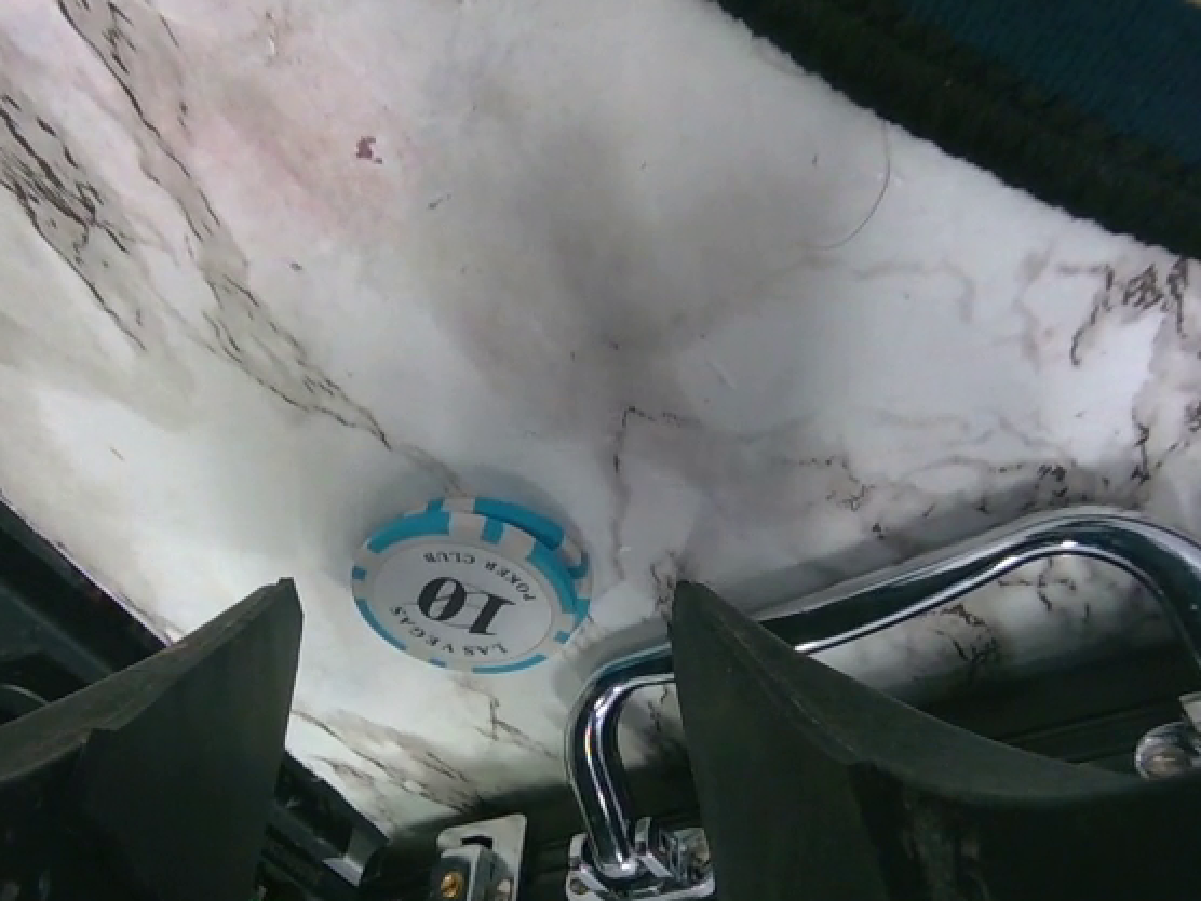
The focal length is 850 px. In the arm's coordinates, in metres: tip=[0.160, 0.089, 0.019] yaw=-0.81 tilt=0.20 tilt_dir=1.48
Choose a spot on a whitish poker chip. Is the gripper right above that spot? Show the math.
Whitish poker chip: pixel (459, 590)
Where the gripper would land: (483, 601)
Gap right in the image ≈ -0.004 m
Gap up in the image ≈ 0.002 m
Image right, in the arm's axes = (cos(yaw), sin(yaw)) = (cos(-0.81), sin(-0.81)) = (0.689, -0.724)
Image up, in the arm's axes = (-sin(yaw), cos(yaw)) = (0.724, 0.689)
Move = gap right · image right + gap up · image up = -0.004 · (0.689, -0.724) + 0.002 · (0.724, 0.689) = (-0.001, 0.004) m
Goal = tip + move = (0.160, 0.089) + (-0.001, 0.004) = (0.159, 0.093) m
Length of the move = √((-0.001)² + 0.004²) = 0.004 m
Lined up (within 0.02 m)? 0.004 < 0.02, so yes
